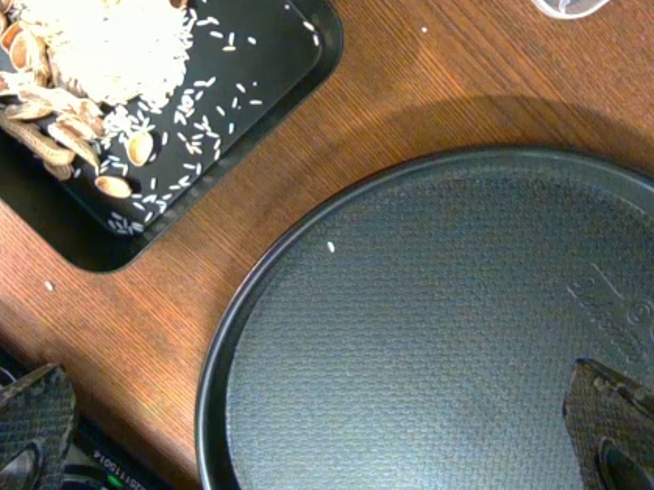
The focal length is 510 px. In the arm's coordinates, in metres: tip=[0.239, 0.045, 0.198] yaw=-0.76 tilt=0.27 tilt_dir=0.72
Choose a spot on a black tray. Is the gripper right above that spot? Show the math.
Black tray: pixel (501, 262)
Going straight down, the gripper lands at: (314, 199)
Error right in the image ≈ 0.116 m
Error up in the image ≈ -0.039 m
Image right, in the arm's axes = (cos(yaw), sin(yaw)) = (cos(-0.76), sin(-0.76)) = (0.725, -0.689)
Image up, in the arm's axes = (-sin(yaw), cos(yaw)) = (0.689, 0.725)
Move = error right × image right + error up × image up = 0.116 × (0.725, -0.689) + (-0.039) × (0.689, 0.725) = (0.057, -0.108) m
Target = tip + move = (0.239, 0.045) + (0.057, -0.108) = (0.296, -0.063) m
Distance to move = √(0.057² + (-0.108)²) = 0.122 m
Lined up (within 0.02 m)? 0.122 ≥ 0.02, so no
